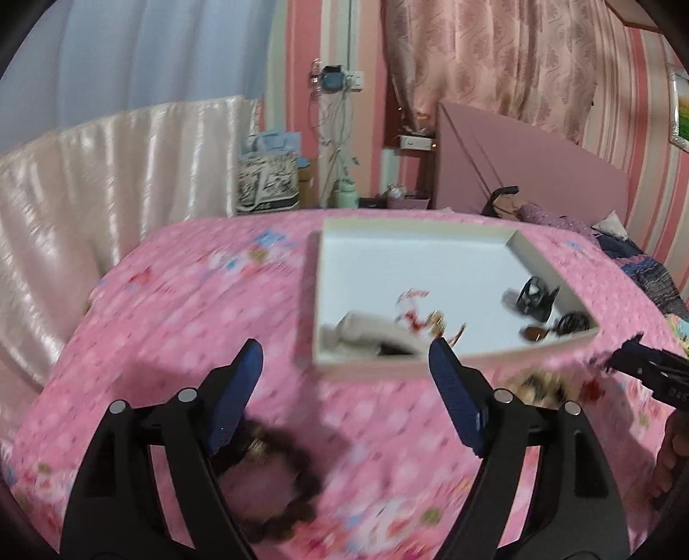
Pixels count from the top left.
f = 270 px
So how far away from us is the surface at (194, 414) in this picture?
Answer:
~6.2 cm
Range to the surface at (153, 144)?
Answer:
~35.4 cm
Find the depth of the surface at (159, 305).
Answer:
~24.6 cm
